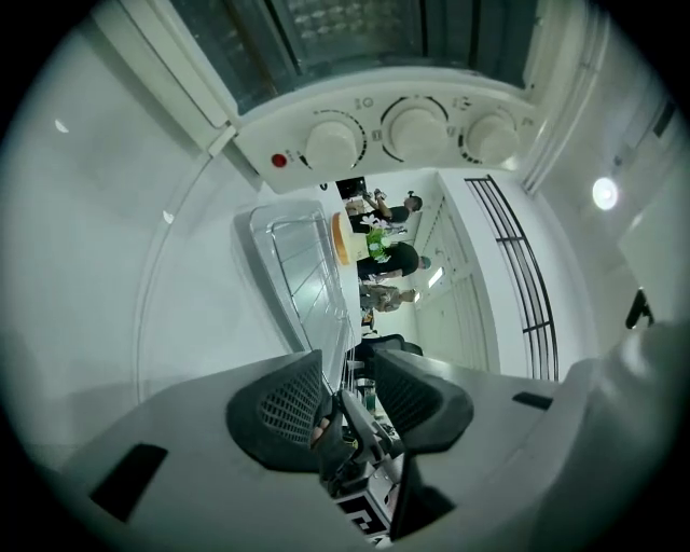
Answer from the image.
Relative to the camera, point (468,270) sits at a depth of 8.3 feet.
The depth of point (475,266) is 6.8 feet.
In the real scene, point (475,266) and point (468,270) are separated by 1.7 feet, point to point.
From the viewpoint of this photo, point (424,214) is 12.5 feet away.
